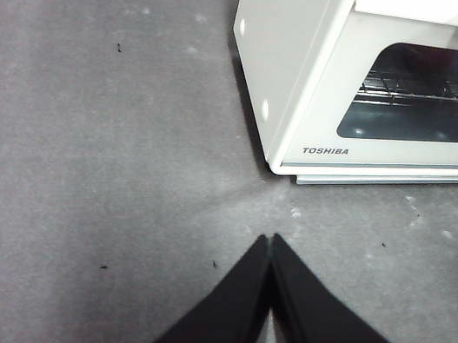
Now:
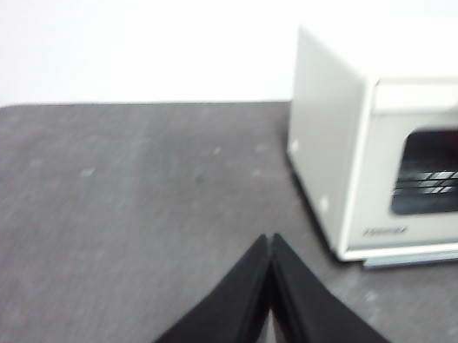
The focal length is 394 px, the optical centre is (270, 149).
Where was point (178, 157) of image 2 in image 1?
[94, 12]
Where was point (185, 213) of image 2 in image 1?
[97, 89]
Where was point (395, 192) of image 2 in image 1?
[348, 110]
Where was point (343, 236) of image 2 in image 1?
[281, 151]
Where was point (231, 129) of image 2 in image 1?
out of view
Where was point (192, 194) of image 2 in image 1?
[108, 65]
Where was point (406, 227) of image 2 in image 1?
[348, 149]
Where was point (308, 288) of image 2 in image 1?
on the gripper
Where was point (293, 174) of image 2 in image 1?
[235, 59]
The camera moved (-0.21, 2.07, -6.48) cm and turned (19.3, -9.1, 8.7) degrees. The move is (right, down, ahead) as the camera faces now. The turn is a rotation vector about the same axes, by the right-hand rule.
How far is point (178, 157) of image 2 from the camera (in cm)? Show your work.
Match in image 1: (94, 12)
Lens distortion: small
Corrected for the turn = (94, 12) rotated by (-19.3, 9.1, -8.7) degrees = (164, 174)
Parallax in y = 174 - 157 = 17 px
Pixels from centre = 174 - 149 = 25 px
Depth = (focal length × move down - pixels from centre × move ahead) / parallax = (394 × 2.07 - 25 × (-6.48)) / 17 = (815.58 - (-162)) / 17 = 977.58 / 17 = 57.5 cm
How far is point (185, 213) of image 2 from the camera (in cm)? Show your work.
Match in image 1: (97, 89)
Lens distortion: small
Corrected for the turn = (97, 89) rotated by (-19.3, 9.1, -8.7) degrees = (169, 244)
Parallax in y = 244 - 213 = 31 px
Pixels from centre = 244 - 149 = 95 px
Depth = (focal length × move down - pixels from centre × move ahead) / parallax = (394 × 2.07 - 95 × (-6.48)) / 31 = (815.58 - (-615.6)) / 31 = 1431.18 / 31 = 46.2 cm
